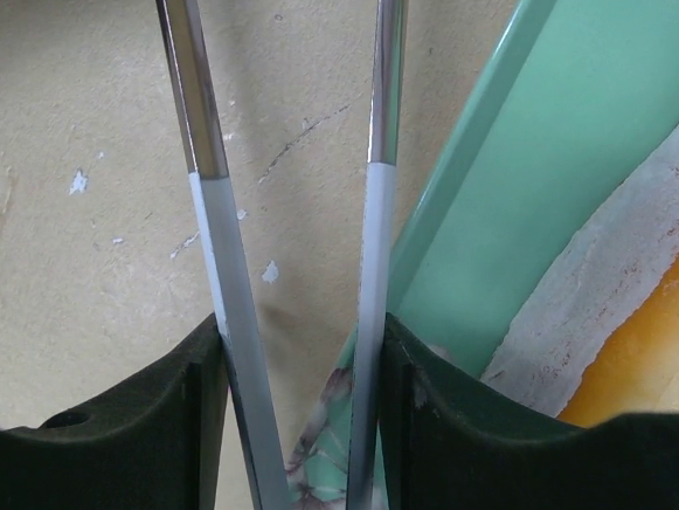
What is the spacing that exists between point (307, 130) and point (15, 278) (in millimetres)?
115

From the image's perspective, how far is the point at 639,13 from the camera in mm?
143

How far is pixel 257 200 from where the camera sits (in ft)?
0.53

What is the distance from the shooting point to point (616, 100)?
147 mm

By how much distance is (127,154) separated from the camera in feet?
0.53

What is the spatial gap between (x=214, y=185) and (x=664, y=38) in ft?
0.42

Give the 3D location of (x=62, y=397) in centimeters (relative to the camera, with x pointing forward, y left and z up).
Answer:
(17.6, 10.2, -5.2)

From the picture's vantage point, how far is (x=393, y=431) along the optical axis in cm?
11.0

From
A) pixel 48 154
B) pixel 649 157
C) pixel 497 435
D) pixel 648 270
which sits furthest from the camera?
pixel 48 154

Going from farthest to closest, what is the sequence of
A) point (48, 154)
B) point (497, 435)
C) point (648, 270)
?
point (48, 154) → point (648, 270) → point (497, 435)

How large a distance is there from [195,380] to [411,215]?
0.284 ft

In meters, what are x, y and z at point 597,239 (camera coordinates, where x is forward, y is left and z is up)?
(0.132, -0.065, 0.004)

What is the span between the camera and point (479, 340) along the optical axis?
0.16 metres

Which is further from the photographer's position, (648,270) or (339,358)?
(339,358)

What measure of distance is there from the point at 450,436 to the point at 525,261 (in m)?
0.10

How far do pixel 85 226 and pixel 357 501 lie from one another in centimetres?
12.2

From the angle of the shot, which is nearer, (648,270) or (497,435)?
(497,435)

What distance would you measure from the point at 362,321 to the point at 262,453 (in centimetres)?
4.3

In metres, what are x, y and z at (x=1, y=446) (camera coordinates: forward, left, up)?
(0.039, 0.028, -0.016)

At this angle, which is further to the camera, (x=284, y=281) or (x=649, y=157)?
(x=284, y=281)

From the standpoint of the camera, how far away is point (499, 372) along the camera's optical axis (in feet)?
0.45

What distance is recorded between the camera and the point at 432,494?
7.7 cm

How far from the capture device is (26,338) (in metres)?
0.17
